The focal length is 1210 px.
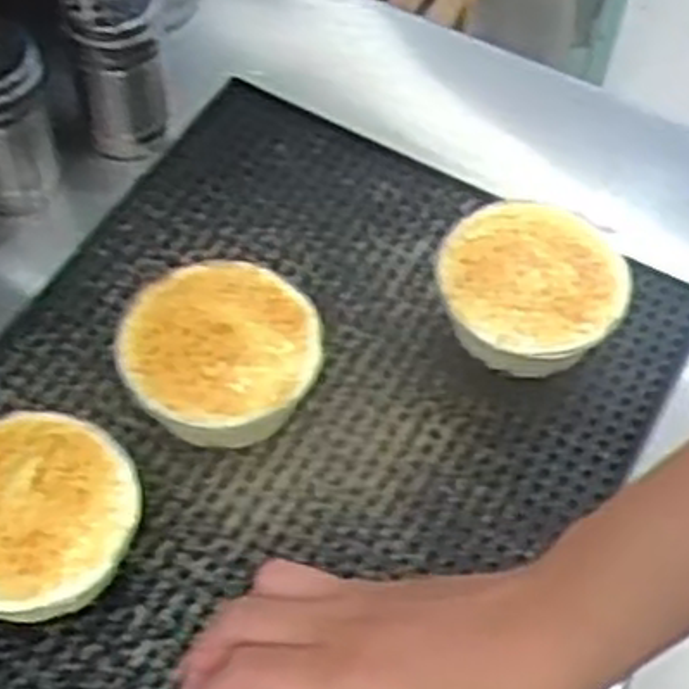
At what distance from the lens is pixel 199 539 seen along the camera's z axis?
54.5 cm

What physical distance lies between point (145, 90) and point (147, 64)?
0.66 inches

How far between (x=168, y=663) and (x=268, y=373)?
5.15 inches

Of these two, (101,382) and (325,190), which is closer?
(101,382)

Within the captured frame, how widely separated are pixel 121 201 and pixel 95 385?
0.370 feet

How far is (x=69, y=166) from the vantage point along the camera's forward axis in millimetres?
662

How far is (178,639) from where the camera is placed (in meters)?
0.520

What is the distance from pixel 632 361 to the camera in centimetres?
59.6

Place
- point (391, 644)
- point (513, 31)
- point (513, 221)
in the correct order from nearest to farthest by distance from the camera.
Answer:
point (391, 644) → point (513, 221) → point (513, 31)

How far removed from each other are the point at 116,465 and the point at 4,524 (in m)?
0.049

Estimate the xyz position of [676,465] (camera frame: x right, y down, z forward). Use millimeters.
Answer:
(108, 39, 388)

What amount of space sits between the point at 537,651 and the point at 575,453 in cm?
19.5

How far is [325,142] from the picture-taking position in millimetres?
675

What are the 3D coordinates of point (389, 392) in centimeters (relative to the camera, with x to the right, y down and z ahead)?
(2.2, 2.4, 58.9)

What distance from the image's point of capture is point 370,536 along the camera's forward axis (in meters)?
0.546

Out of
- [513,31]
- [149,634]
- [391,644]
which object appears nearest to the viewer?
[391,644]

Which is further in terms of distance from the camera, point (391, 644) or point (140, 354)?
point (140, 354)

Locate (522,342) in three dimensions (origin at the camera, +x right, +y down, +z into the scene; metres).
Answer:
(0.080, -0.001, 0.542)

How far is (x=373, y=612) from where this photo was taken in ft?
1.348

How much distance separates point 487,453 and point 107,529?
18.2cm

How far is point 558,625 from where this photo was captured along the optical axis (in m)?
0.384

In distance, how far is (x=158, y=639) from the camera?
519 mm

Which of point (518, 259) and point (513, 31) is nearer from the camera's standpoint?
point (518, 259)
